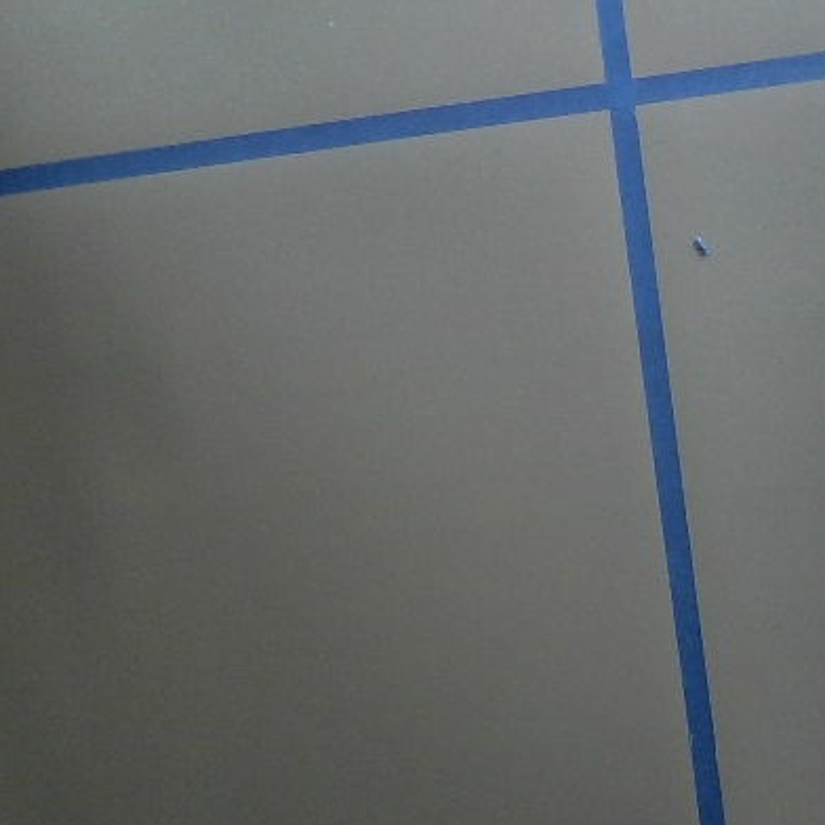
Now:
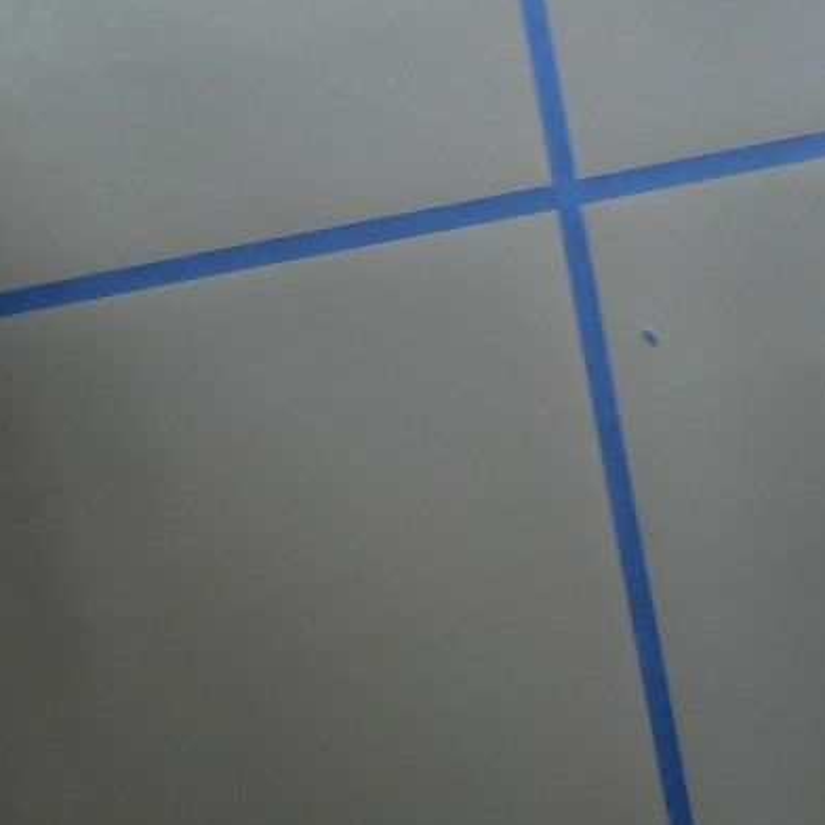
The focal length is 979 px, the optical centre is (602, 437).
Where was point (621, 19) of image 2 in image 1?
out of view
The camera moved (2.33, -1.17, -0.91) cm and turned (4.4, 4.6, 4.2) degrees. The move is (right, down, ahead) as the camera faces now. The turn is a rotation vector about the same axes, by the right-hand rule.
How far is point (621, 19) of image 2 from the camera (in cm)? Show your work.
Same point in image 1: out of view, so can't triangulate
Estimated depth ≈ 39.0 cm
